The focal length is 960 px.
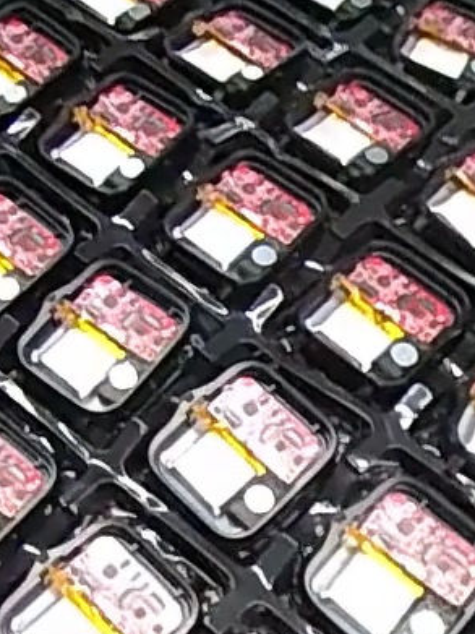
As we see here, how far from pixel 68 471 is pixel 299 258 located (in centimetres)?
9.3

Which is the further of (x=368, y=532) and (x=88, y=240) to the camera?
(x=88, y=240)

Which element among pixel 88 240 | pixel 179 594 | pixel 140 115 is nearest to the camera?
pixel 179 594

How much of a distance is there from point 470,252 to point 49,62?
0.15 metres

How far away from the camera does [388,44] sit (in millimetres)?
344

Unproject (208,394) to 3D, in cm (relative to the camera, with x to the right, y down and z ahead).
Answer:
(-0.8, 2.1, 25.6)

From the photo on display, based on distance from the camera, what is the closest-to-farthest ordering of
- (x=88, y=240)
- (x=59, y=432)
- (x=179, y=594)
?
(x=179, y=594) < (x=59, y=432) < (x=88, y=240)

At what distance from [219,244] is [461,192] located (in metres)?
0.08

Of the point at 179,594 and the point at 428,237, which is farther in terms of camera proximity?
the point at 428,237

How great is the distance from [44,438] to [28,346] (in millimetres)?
27

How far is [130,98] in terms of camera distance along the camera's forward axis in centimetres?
31.4

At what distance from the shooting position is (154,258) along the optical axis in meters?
0.28

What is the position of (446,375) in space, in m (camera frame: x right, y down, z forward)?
(0.056, 0.016, 0.265)

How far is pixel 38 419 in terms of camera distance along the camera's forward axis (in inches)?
10.07

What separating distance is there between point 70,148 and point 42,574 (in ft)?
0.45

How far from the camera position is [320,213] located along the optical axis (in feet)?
0.97

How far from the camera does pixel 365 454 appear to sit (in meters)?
0.25

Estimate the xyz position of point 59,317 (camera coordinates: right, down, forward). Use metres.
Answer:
(-0.050, 0.000, 0.270)

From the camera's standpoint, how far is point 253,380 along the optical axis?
25.9 cm

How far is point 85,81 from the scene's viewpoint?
0.32 meters

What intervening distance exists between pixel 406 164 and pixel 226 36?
79 millimetres

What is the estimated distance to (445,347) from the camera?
0.27 metres
